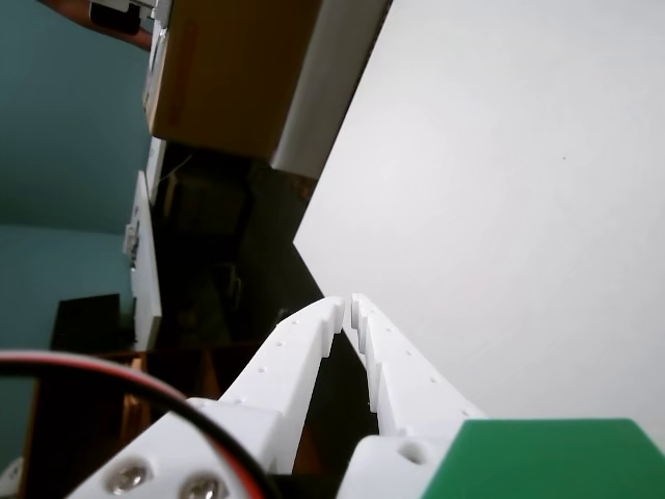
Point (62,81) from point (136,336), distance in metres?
1.95
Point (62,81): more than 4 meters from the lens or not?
no
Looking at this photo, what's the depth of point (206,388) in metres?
1.89
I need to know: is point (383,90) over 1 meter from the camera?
no
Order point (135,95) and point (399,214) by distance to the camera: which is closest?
point (399,214)
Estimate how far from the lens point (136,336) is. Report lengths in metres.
2.36
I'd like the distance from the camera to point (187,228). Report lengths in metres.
3.04
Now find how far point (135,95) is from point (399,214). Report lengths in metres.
3.22
